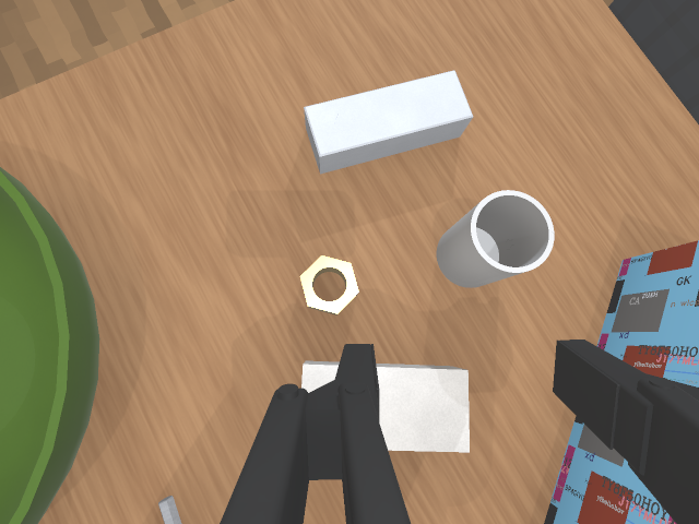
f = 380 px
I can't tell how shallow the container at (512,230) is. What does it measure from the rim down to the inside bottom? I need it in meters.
0.05
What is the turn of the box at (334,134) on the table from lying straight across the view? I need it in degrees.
17
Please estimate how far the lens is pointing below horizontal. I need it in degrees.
79
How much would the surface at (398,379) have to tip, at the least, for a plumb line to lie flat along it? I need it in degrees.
90
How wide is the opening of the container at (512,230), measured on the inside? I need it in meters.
0.03
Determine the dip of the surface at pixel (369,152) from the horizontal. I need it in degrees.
90
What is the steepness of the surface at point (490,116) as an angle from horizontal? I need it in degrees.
0
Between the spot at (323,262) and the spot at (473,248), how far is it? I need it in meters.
0.07
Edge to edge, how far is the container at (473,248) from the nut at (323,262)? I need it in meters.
0.05
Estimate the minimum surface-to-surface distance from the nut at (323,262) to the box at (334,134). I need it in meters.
0.05
